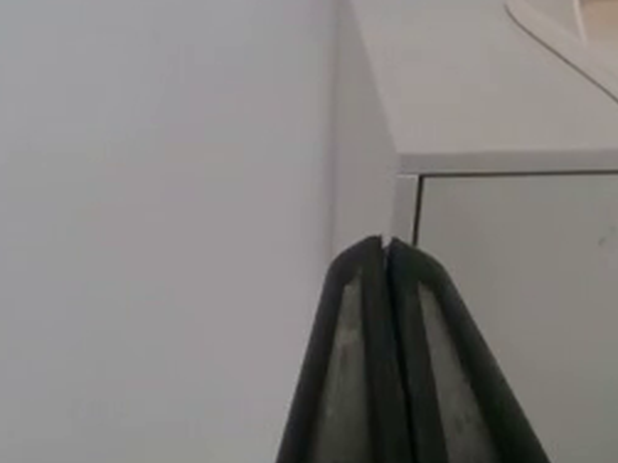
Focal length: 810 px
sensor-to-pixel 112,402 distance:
66.9 centimeters
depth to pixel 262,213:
58.5 centimeters
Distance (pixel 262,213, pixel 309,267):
5.8 centimeters
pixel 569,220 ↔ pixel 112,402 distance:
47.4 centimeters
